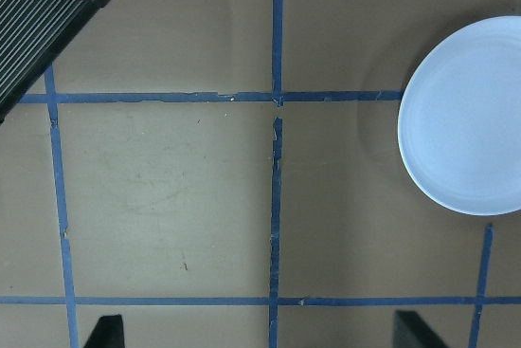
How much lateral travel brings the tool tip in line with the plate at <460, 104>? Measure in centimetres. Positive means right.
23.6
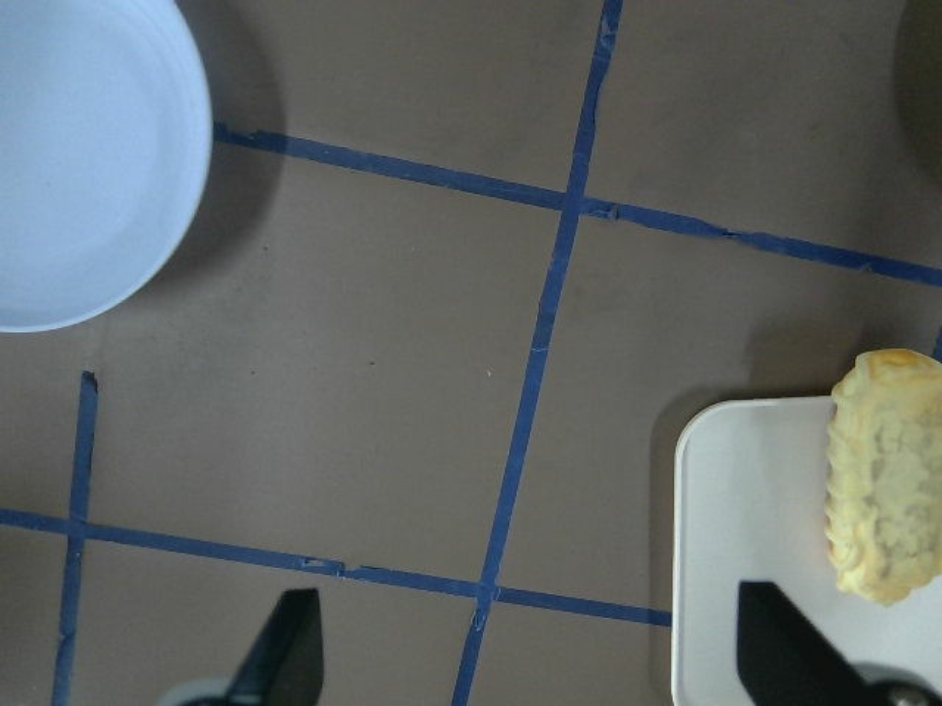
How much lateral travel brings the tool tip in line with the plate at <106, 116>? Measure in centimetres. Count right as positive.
-20.5
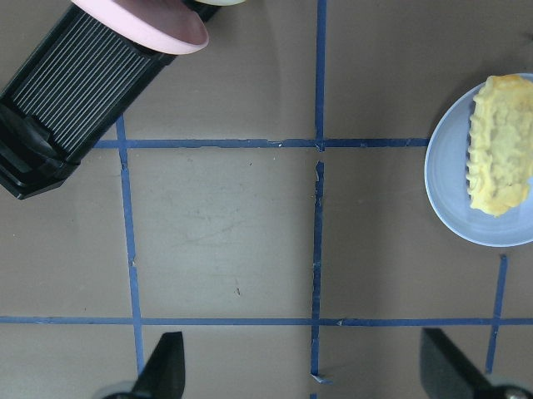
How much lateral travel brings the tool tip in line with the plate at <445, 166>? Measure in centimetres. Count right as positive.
19.8
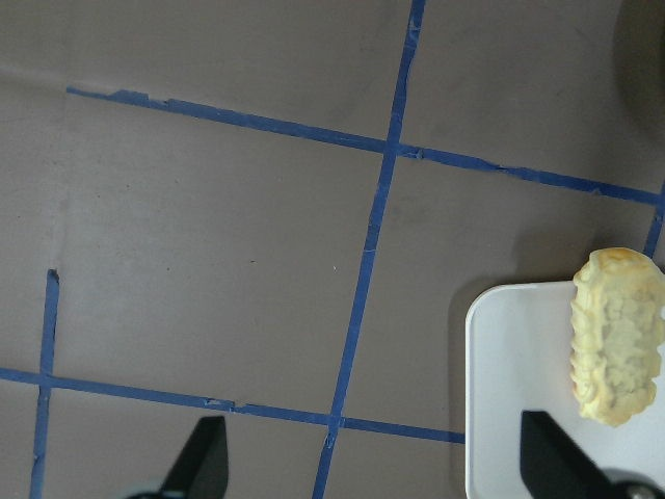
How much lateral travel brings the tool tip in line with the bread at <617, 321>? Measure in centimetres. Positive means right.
20.3
